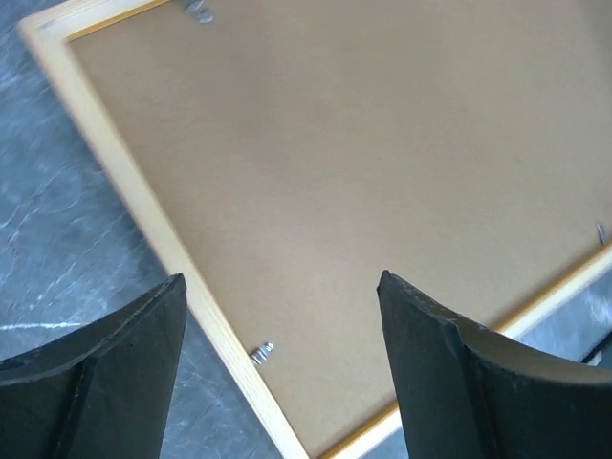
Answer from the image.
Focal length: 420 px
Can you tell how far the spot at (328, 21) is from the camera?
0.27 meters

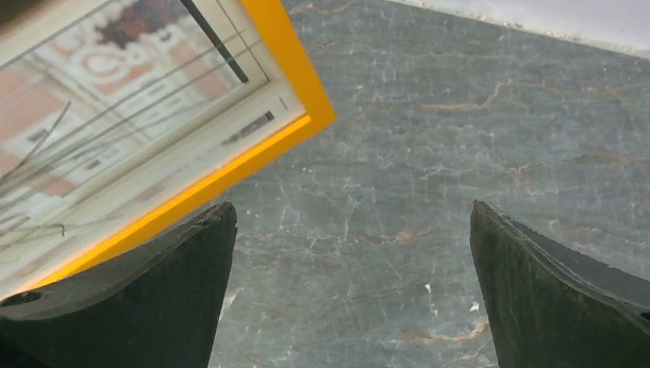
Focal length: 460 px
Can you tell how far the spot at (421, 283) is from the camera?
0.46 meters

